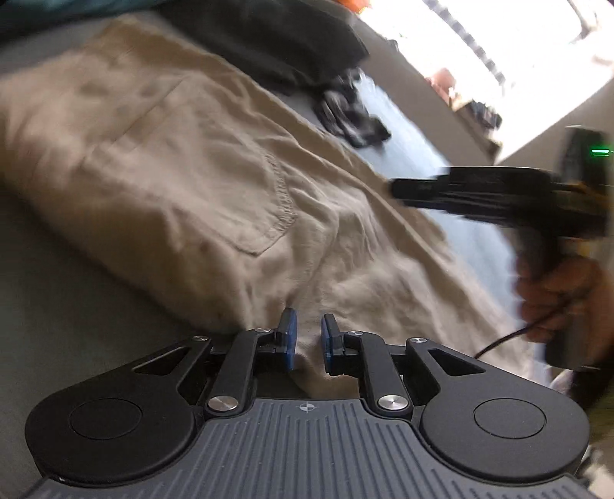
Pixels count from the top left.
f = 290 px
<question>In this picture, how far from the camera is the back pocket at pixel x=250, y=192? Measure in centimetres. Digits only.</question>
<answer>19.0</answer>
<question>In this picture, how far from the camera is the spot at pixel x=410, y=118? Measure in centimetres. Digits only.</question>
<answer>131.1</answer>
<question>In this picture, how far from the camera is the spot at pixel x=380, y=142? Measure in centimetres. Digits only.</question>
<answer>43.4</answer>
